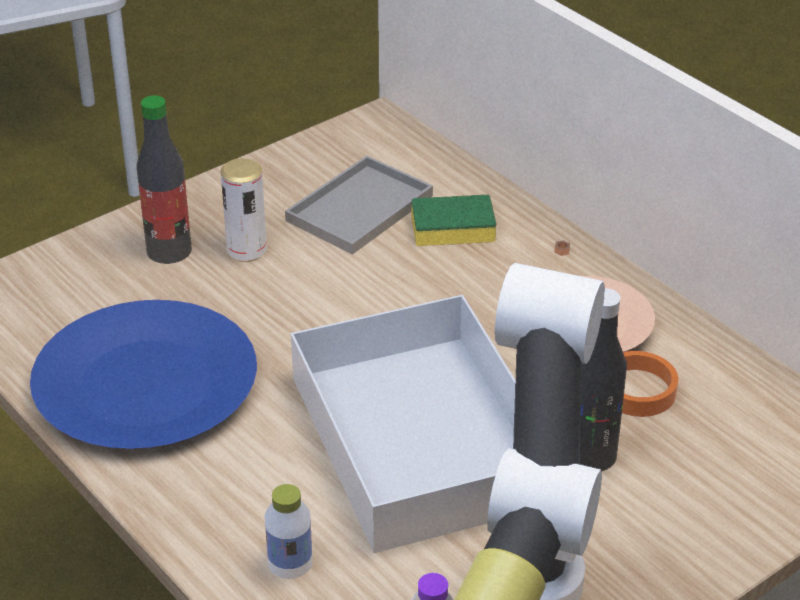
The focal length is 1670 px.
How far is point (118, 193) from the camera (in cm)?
348.8
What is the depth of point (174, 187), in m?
2.134
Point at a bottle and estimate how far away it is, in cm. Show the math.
Location: (162, 188)
Edges: (138, 182), (184, 177)
Apparent size = √((184 − 138)² + (182 − 177)²) = 46 px
Physical size ≈ 5.8 cm
Depth = focal length × physical size / apparent size = 1670 × 5.8 / 46 = 210.6 cm
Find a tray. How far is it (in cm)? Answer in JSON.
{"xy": [358, 204], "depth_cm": 230.1}
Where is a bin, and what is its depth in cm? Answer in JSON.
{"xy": [409, 416], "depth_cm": 196.7}
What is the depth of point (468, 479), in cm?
188.5
